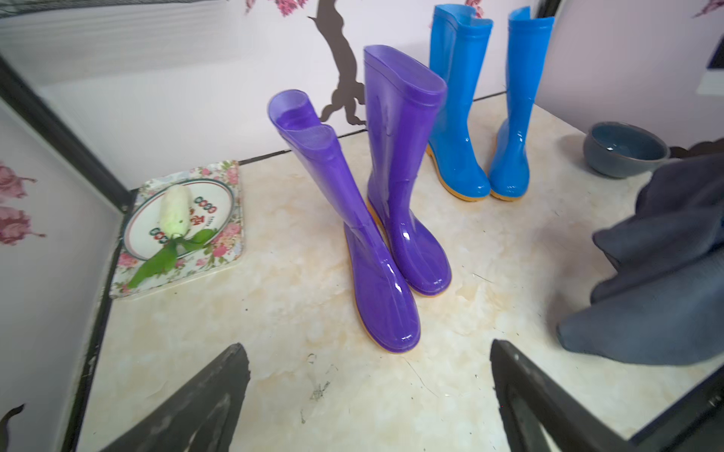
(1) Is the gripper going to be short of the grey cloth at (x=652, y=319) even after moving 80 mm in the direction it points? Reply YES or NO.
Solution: YES
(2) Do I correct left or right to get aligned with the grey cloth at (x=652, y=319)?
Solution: Right
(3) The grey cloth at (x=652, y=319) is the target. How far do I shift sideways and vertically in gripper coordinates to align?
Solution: Right: 305 mm, then down: 121 mm
